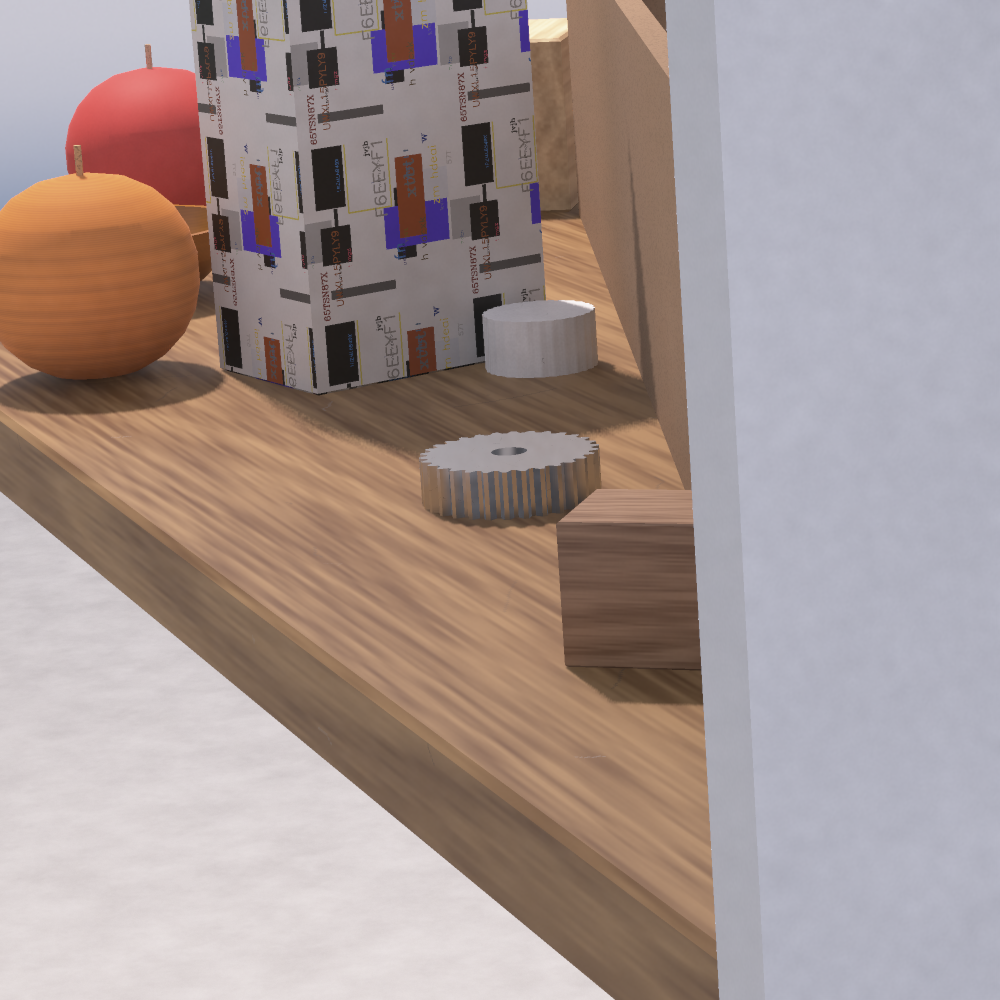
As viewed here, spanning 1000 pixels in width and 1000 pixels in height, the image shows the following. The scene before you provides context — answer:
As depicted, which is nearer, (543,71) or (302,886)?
(543,71)

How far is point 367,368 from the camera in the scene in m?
1.200

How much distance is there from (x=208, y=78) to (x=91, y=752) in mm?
2586

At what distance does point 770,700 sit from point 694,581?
0.229 m

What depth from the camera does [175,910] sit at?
3.267 metres

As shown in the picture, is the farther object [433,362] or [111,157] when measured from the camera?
[111,157]

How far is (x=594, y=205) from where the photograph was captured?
4.569ft

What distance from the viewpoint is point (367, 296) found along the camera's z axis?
119.6cm

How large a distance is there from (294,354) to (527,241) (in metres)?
0.091

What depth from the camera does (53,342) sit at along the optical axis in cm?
121.3

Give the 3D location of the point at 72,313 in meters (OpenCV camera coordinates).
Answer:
(-0.141, -0.062, 1.206)

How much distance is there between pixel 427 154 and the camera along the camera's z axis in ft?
3.936

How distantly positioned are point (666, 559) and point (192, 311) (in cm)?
41.7

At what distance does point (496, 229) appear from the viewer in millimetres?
1220

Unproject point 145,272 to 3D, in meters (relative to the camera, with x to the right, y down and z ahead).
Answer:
(-0.118, -0.076, 1.210)

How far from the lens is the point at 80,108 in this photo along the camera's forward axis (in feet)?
4.948

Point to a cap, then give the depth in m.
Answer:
[540, 338], 1.194 m
